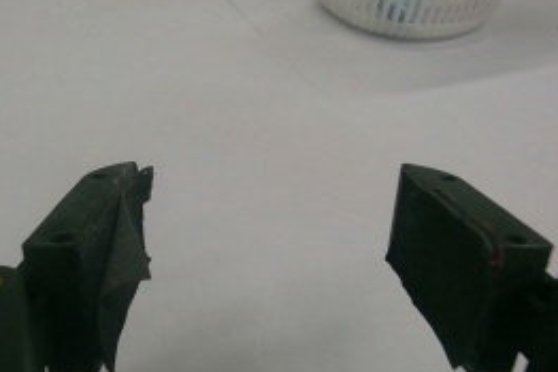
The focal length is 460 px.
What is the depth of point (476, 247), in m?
0.081
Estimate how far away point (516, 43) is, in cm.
30.5
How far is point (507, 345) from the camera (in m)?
0.082
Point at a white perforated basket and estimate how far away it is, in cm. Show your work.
Position in the image: (403, 5)
Edges: (324, 5), (495, 5)
Size in pixels = 495 - 324 = 171 px
Physical size: about 10.9 cm
Depth = focal length * physical size / size in pixels = 460 * 10.9 / 171 = 29.3 cm
